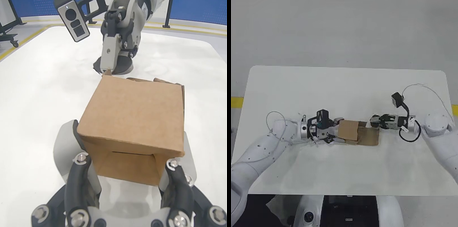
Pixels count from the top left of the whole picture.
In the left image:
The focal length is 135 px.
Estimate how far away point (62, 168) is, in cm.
9.3
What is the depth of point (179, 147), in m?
0.093
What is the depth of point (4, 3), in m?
2.118
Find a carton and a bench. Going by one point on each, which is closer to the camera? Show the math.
Carton: at (134, 113), depth ≈ 11.1 cm
Bench: at (14, 120), depth ≈ 20.0 cm
Depths: 11.1 < 20.0
Closer: carton
